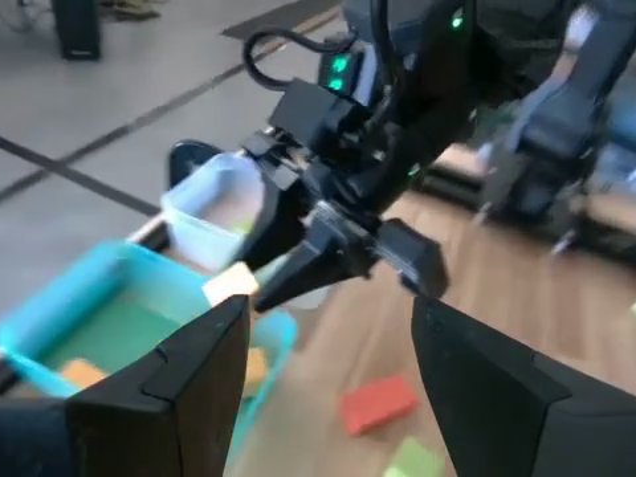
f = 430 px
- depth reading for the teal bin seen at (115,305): 40.0 cm
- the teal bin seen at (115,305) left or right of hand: left
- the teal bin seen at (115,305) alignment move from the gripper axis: left by 18.3 cm, down by 13.7 cm
